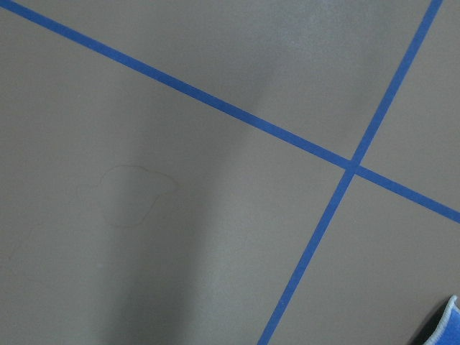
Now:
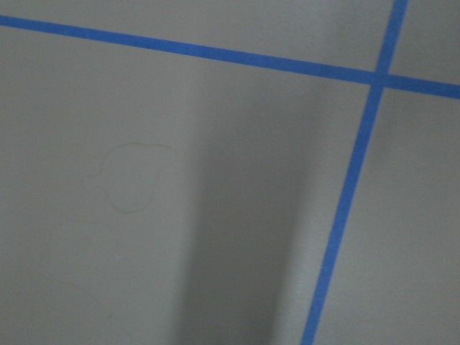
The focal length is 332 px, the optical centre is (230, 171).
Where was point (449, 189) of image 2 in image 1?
[380, 256]
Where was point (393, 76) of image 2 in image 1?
[364, 168]
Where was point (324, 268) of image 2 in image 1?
[280, 300]
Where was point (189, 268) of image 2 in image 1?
[166, 284]
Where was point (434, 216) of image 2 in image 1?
[366, 274]
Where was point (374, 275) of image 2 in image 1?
[316, 310]
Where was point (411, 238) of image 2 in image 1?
[348, 287]
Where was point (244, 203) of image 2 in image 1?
[227, 238]
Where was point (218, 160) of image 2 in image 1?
[214, 199]
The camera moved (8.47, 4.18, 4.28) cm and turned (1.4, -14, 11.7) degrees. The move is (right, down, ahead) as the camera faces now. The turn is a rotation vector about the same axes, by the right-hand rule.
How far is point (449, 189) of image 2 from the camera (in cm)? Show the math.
In image 1: (380, 256)
Lens distortion: small
With the camera's turn undone = (380, 256) rotated by (-1.4, 14, -11.7) degrees = (512, 233)
Parallax in x = 512 - 449 = 63 px
Pixels from centre = 512 - 230 = 282 px
Depth = (focal length · move right - pixels from centre · move ahead) / parallax = (332 · 8.47 - 282 · 4.28) / 63 = (2812.04 - 1206.96) / 63 = 1605.08 / 63 = 25.5 cm
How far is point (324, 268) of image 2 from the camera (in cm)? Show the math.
In image 1: (280, 300)
Lens distortion: small
With the camera's turn undone = (280, 300) rotated by (-1.4, 14, -11.7) degrees = (398, 298)
Parallax in x = 398 - 324 = 74 px
Pixels from centre = 398 - 230 = 168 px
Depth = (focal length · move right - pixels from centre · move ahead) / parallax = (332 · 8.47 - 168 · 4.28) / 74 = (2812.04 - 719.04) / 74 = 2093 / 74 = 28.3 cm
